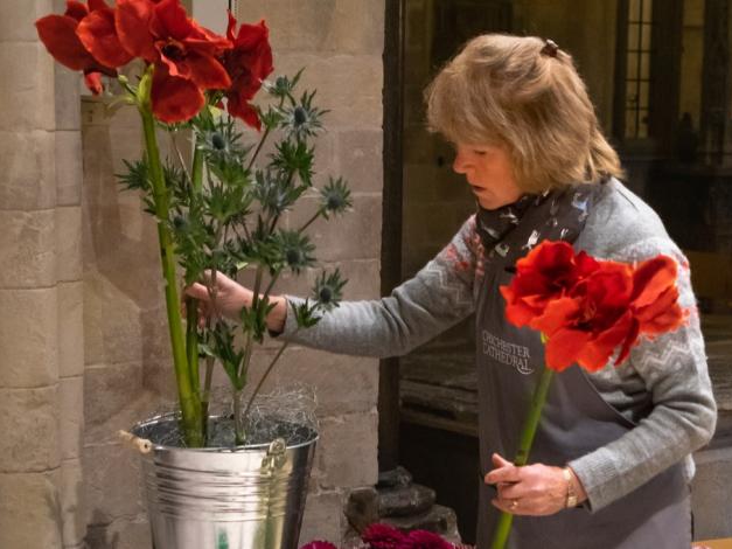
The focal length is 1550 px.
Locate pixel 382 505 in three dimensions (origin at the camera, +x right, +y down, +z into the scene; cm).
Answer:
(4, 62, 417)

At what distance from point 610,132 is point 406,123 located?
1403 millimetres

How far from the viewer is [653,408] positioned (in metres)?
2.26

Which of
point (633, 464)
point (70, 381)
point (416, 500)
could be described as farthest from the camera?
point (416, 500)

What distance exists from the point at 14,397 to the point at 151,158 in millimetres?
1110

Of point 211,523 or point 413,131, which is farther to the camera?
point 413,131

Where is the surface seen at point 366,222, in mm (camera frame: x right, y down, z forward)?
(0, -123, 3674)

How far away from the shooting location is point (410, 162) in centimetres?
539

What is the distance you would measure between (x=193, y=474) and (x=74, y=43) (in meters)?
0.60

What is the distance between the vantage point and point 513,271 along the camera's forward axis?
7.58ft

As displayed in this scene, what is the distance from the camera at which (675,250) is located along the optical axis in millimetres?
2243

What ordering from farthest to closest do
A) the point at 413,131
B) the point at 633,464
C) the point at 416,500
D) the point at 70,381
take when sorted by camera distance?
the point at 413,131 → the point at 416,500 → the point at 70,381 → the point at 633,464

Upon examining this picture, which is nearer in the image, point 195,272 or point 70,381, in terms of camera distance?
point 195,272

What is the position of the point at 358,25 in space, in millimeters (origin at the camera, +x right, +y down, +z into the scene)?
(-16, -581, 3610)

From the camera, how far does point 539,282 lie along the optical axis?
174 cm

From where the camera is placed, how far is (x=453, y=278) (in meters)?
2.52

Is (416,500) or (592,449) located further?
(416,500)

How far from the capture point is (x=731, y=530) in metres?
4.83

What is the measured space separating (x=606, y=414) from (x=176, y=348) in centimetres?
63

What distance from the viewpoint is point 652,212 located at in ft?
7.63

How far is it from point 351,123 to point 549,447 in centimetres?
148

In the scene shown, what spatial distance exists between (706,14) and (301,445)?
203 inches

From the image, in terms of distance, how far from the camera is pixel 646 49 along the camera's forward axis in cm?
656
